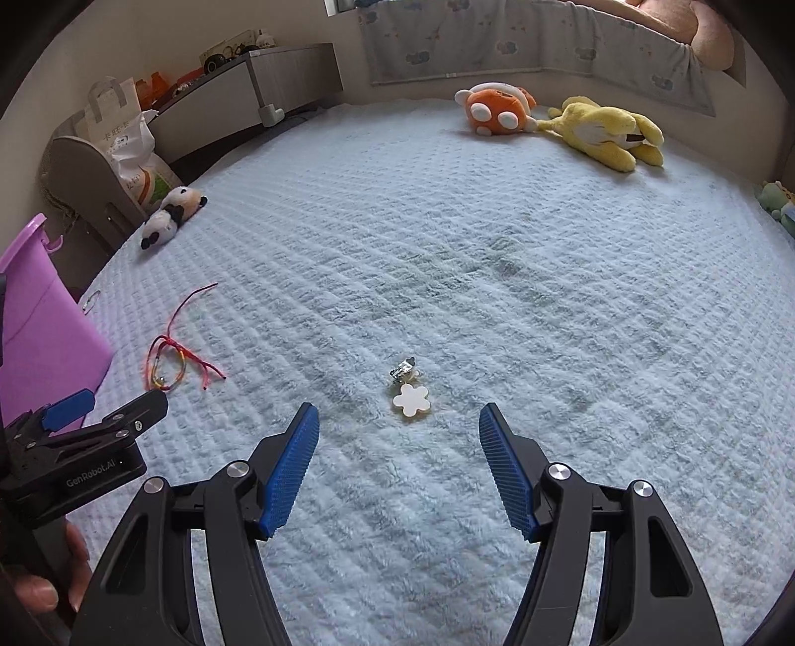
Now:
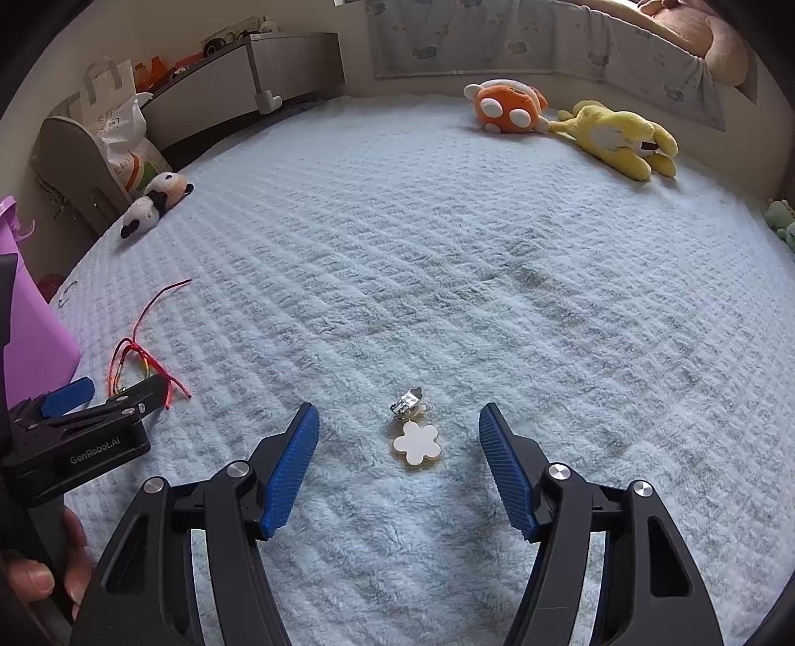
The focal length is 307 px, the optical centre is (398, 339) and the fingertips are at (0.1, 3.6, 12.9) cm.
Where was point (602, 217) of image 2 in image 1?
[580, 210]
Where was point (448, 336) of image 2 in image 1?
[437, 318]
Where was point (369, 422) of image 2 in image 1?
[374, 386]
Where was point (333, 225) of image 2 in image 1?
[340, 232]
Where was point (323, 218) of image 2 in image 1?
[331, 226]
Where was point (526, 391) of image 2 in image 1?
[500, 359]
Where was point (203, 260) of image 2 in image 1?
[227, 266]
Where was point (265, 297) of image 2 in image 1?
[286, 295]
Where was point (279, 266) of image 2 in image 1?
[296, 268]
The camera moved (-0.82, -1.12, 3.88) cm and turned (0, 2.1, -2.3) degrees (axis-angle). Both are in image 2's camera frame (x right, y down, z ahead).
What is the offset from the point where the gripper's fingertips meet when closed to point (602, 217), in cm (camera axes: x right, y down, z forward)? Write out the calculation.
In image 1: (580, 210)
Lens distortion: too large to triangulate
Depth by eye ≈ 22.9 cm
Right of the camera ≈ 19.6 cm
Down from the camera ≈ -11.7 cm
Offset = (right, down, depth) − fingertips = (19.6, -11.7, 22.9) − (0.1, 3.6, 12.9) = (19.5, -15.3, 10.0) cm
Between the fingers? no
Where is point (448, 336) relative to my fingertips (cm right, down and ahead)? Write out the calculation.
In image 1: (437, 318)
Lens distortion: small
Without the rotation = (437, 318) rotated by (0, -2.1, 2.3) degrees = (426, 319)
Disparity in x = 426 − 448 = -22 px
Pixels from centre = 426 − 398 = 28 px
Depth = (focal length × move right − pixels from centre × move ahead) ÷ disparity = (307 × (-0.82) − 28 × 3.88) ÷ (-22) = (-251.74 − 108.64) ÷ (-22) = -360.38 ÷ (-22) = 16.4 cm
Right of the camera = (x − centre x) × depth ÷ focal length = (448 − 398) × 16.4 ÷ 307 = 2.7 cm
Down from the camera = (y − centre y) × depth ÷ focal length = (336 − 339) × 16.4 ÷ 307 = -0.2 cm
Offset = (right, down, depth) − fingertips = (2.7, -0.2, 16.4) − (0.1, 3.6, 12.9) = (2.6, -3.8, 3.5) cm
Between the fingers? no
